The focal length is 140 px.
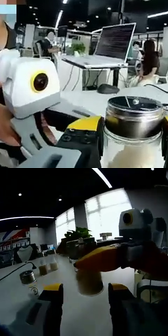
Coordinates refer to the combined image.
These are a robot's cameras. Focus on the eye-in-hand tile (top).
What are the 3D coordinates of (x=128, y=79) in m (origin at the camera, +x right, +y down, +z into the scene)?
(0.744, -0.071, 2.245)

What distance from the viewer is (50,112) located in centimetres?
17.9

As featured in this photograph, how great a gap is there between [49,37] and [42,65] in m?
3.620

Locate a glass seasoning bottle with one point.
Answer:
(133, 161)

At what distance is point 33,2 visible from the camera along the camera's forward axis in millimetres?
5053

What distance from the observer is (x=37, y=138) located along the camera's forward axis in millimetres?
138

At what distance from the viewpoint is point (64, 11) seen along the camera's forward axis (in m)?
5.781

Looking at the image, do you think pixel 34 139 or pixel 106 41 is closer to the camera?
pixel 34 139

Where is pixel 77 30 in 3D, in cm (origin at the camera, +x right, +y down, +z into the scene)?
(-40.8, -250.4, 640.4)

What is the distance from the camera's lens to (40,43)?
11.426ft

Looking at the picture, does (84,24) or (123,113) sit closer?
(123,113)

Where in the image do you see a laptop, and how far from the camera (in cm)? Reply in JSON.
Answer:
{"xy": [111, 45], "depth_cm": 83.6}

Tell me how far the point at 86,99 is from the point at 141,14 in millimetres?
1821

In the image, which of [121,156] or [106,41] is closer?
[121,156]

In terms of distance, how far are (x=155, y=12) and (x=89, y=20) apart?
9.677 ft

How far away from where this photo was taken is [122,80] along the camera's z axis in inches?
87.18

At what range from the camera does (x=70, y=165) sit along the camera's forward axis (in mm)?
59

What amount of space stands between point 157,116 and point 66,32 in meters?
4.446

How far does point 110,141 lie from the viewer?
10.2cm
